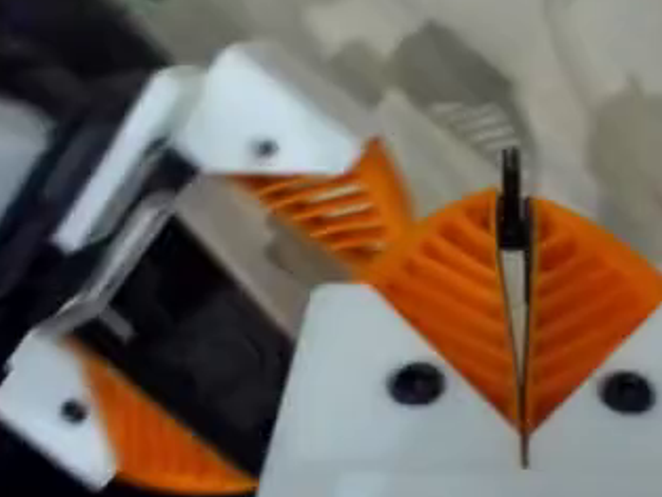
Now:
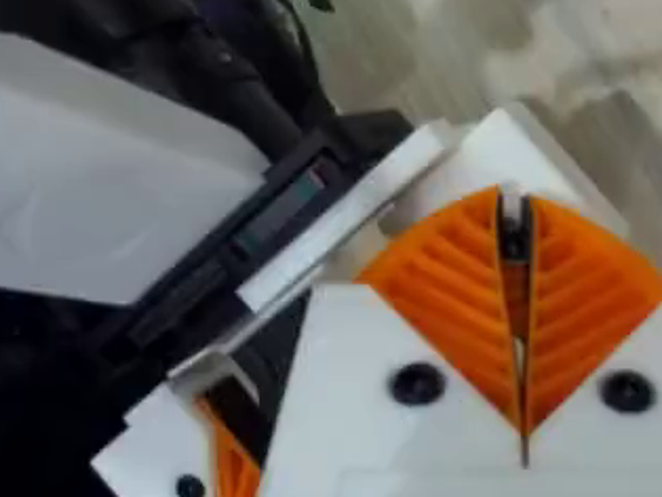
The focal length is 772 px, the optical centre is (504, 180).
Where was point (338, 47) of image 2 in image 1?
[179, 25]
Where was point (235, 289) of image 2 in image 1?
[48, 243]
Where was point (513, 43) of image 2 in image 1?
out of view
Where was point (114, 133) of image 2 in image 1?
out of view
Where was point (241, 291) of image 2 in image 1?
[51, 243]
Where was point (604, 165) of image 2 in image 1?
[429, 92]
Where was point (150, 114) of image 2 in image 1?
out of view
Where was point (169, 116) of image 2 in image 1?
out of view
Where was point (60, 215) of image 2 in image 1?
out of view
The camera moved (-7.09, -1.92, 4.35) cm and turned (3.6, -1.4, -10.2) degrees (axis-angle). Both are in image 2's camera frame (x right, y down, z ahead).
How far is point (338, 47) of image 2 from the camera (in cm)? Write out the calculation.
In image 1: (179, 25)
Lens distortion: small
With the camera's turn undone = (179, 25) rotated by (-3.6, 1.4, 10.2) degrees = (232, 24)
Parallax in x = 232 − 338 = -106 px
Pixels from centre = 232 − 504 = -272 px
Depth = (focal length × move right − pixels from centre × move ahead) ÷ parallax = (772 × (-7.09) − (-272) × 4.35) ÷ (-106) = (-5473.48 − (-1183.2)) ÷ (-106) = -4290.28 ÷ (-106) = 40.5 cm
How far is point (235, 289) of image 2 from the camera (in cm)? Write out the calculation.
In image 1: (48, 243)
Lens distortion: small
With the camera's turn undone = (48, 243) rotated by (-3.6, 1.4, 10.2) degrees = (63, 211)
Parallax in x = 63 − 235 = -172 px
Pixels from centre = 63 − 504 = -441 px
Depth = (focal length × move right − pixels from centre × move ahead) ÷ parallax = (772 × (-7.09) − (-441) × 4.35) ÷ (-172) = (-5473.48 − (-1918.35)) ÷ (-172) = -3555.13 ÷ (-172) = 20.7 cm
